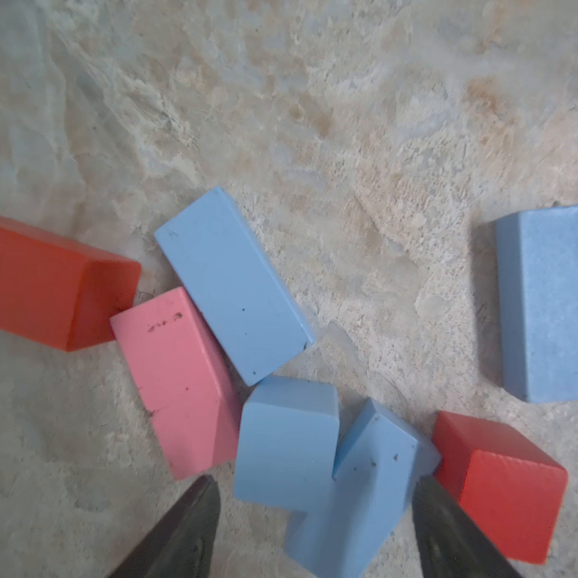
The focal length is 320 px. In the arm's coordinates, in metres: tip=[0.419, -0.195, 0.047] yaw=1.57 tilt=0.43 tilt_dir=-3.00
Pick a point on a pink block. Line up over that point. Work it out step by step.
Pink block: pixel (165, 338)
Spot straight below the gripper: (318, 479)
Error right in the image ≈ -0.053 m
Error up in the image ≈ 0.038 m
Image right, in the arm's axes = (cos(yaw), sin(yaw)) = (cos(1.57), sin(1.57)) = (0.001, 1.000)
Image up, in the arm's axes = (-sin(yaw), cos(yaw)) = (-1.000, 0.001)
Move = error right × image right + error up × image up = -0.053 × (0.001, 1.000) + 0.038 × (-1.000, 0.001) = (-0.038, -0.053) m
Goal = tip + move = (0.419, -0.195) + (-0.038, -0.053) = (0.381, -0.248) m
Length of the move = √((-0.038)² + (-0.053)²) = 0.065 m
Lined up before moving (within 0.02 m)? 0.065 ≥ 0.02, so no
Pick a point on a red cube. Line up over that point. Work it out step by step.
Red cube: pixel (505, 482)
Spot straight below the gripper: (318, 479)
Error right in the image ≈ 0.055 m
Error up in the image ≈ 0.000 m
Image right, in the arm's axes = (cos(yaw), sin(yaw)) = (cos(1.57), sin(1.57)) = (0.001, 1.000)
Image up, in the arm's axes = (-sin(yaw), cos(yaw)) = (-1.000, 0.001)
Move = error right × image right + error up × image up = 0.055 × (0.001, 1.000) + 0.000 × (-1.000, 0.001) = (0.000, 0.055) m
Goal = tip + move = (0.419, -0.195) + (0.000, 0.055) = (0.419, -0.140) m
Length of the move = √(0.000² + 0.055²) = 0.055 m
Lined up before moving (within 0.02 m)? 0.055 ≥ 0.02, so no
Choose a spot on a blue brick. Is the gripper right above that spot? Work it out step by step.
Blue brick: pixel (249, 308)
Spot straight below the gripper: (318, 479)
Error right in the image ≈ -0.024 m
Error up in the image ≈ 0.048 m
Image right, in the arm's axes = (cos(yaw), sin(yaw)) = (cos(1.57), sin(1.57)) = (0.001, 1.000)
Image up, in the arm's axes = (-sin(yaw), cos(yaw)) = (-1.000, 0.001)
Move = error right × image right + error up × image up = -0.024 × (0.001, 1.000) + 0.048 × (-1.000, 0.001) = (-0.048, -0.024) m
Goal = tip + move = (0.419, -0.195) + (-0.048, -0.024) = (0.371, -0.219) m
Length of the move = √((-0.048)² + (-0.024)²) = 0.054 m
Lined up (within 0.02 m)? 0.054 ≥ 0.02, so no
